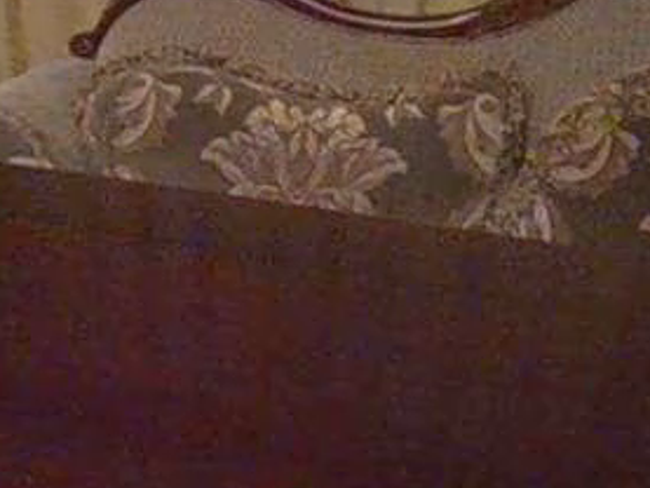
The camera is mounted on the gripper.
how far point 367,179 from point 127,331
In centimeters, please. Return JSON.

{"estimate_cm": 108.6}

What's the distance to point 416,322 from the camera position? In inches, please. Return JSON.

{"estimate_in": 15.5}

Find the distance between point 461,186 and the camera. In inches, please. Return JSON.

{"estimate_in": 56.5}

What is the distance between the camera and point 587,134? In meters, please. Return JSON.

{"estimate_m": 1.352}

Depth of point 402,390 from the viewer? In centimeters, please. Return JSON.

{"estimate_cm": 34.7}

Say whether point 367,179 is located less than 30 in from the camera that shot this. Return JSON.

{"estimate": false}

